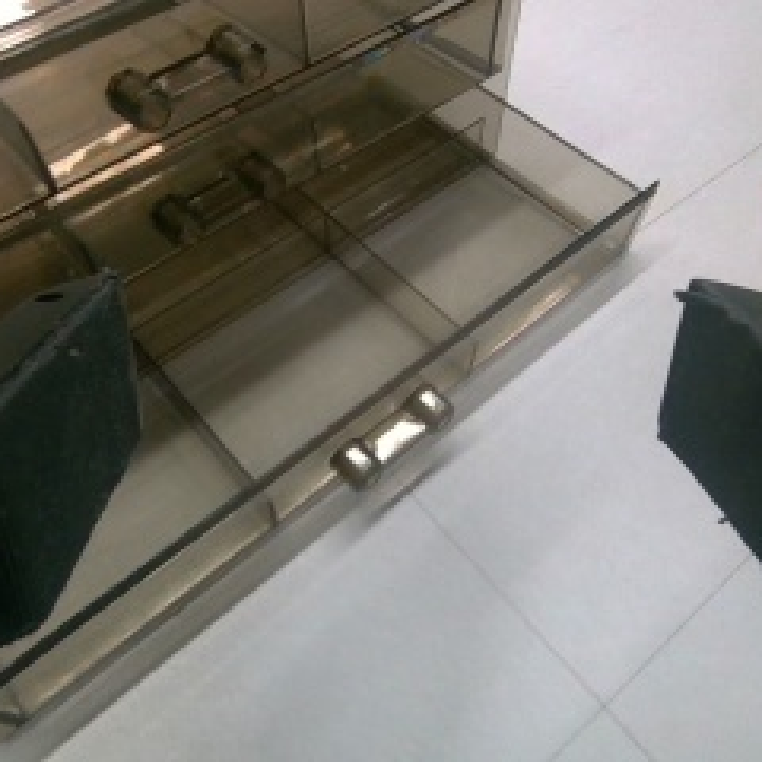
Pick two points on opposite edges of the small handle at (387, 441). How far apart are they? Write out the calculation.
True size ≈ 3.4 cm
Endpoints: (342, 478), (444, 397)
Size in pixels = √((444 - 342)² + (478 - 397)²) = 130 px
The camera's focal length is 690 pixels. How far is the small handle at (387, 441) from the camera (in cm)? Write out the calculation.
Depth = focal length × true size / size in pixels = 690 × 3.4 / 130 = 18.0 cm
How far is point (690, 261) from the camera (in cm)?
22.9
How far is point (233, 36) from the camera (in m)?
0.150
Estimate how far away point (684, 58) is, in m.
0.294
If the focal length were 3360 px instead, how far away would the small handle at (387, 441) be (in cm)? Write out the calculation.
Depth = focal length × true size / size in pixels = 3360 × 3.4 / 130 = 87.9 cm
